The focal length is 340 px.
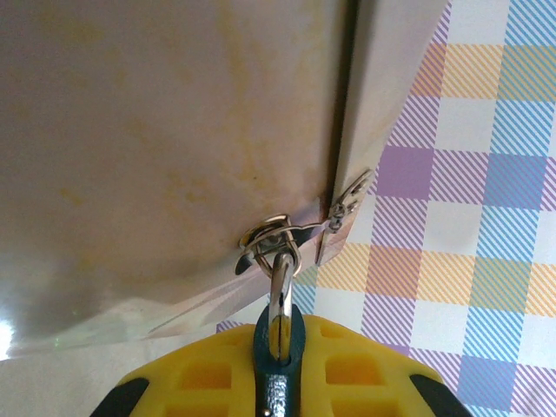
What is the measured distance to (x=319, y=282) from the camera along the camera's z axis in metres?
0.624

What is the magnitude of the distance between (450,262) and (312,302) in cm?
25.1

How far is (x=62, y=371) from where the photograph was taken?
9.05 inches

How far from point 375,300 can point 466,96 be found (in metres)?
0.382

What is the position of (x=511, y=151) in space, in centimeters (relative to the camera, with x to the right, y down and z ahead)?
(39.7, -9.7, 56.2)

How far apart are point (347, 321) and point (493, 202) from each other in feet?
1.059

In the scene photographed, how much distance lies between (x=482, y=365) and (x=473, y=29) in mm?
572

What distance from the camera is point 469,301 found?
0.585m

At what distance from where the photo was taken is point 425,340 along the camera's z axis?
0.600m

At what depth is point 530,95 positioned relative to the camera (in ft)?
1.815

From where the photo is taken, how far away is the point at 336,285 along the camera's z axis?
61.9 cm

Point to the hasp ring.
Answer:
(271, 235)

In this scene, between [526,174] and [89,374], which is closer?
[89,374]

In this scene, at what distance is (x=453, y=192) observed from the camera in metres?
0.580

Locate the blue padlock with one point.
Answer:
(278, 352)

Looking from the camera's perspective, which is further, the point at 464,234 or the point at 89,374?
the point at 464,234

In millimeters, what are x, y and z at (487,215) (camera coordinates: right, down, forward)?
(364, 11, 573)

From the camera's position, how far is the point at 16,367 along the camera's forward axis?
7.57 inches

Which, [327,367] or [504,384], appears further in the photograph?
[504,384]
